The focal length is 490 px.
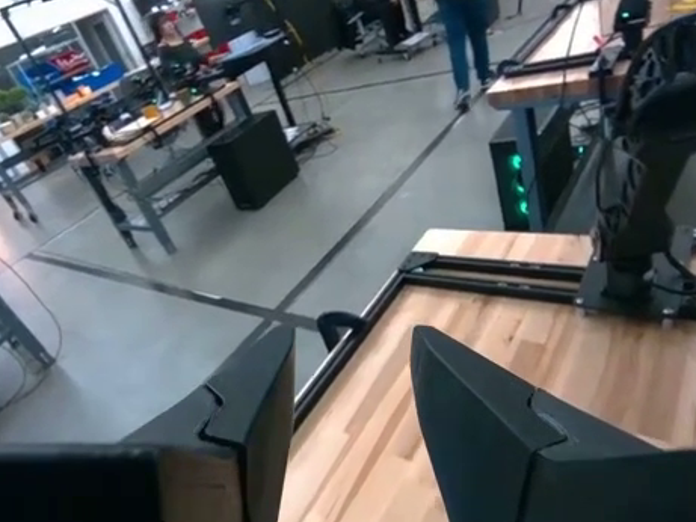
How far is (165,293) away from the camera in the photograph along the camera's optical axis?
292.6 centimetres

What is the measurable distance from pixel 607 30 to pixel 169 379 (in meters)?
2.235

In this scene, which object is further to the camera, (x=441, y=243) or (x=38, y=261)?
(x=38, y=261)

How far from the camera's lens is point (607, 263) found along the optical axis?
71.7 centimetres

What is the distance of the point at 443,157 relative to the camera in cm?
329.2

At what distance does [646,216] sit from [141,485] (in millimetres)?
701

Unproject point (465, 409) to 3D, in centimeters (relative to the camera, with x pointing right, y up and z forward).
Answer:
(1.9, -2.4, 7.9)

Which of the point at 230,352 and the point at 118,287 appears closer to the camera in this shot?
the point at 230,352

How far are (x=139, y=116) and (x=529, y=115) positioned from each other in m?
2.703

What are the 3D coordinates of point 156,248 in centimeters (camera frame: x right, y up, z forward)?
(-141.8, 9.6, 352.3)

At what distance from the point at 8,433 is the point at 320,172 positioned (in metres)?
2.555

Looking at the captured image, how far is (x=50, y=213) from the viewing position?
478.6cm

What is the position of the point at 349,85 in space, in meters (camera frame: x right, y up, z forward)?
(0.008, 1.976, 5.508)

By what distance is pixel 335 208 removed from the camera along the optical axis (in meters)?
3.139

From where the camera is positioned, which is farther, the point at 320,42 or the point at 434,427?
the point at 320,42

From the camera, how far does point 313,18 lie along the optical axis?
566.3cm

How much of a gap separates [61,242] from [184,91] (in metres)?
1.946

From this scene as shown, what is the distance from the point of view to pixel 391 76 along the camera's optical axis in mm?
5356

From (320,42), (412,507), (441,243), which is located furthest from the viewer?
(320,42)

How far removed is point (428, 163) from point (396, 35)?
10.602ft

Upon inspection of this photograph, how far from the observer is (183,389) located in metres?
2.147

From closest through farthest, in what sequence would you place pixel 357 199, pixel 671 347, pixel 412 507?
pixel 412 507, pixel 671 347, pixel 357 199

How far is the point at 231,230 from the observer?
336.9 centimetres
